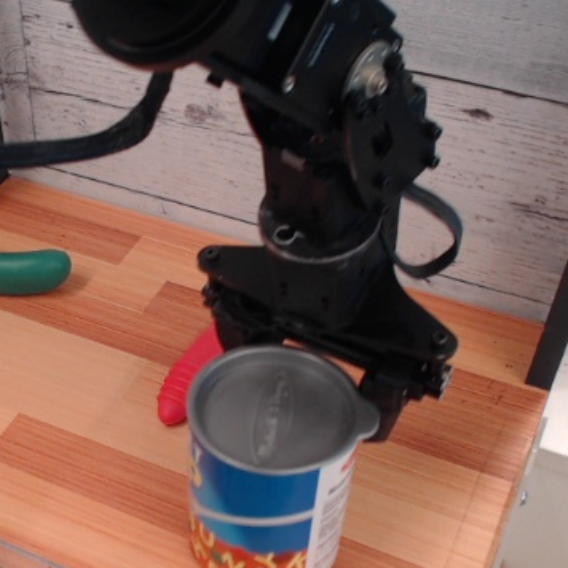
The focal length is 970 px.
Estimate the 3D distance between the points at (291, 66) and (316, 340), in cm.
15.7
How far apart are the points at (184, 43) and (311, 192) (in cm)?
10.8
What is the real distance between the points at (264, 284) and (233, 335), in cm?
3.0
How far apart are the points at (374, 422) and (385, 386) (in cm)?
2.9
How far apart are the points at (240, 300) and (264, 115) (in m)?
0.093
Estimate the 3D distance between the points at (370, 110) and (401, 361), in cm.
11.6
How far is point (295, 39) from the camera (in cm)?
22.8
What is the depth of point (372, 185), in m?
0.285
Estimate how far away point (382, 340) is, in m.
0.341
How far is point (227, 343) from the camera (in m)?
0.392
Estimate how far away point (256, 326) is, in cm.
39.0
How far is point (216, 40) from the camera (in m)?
0.194
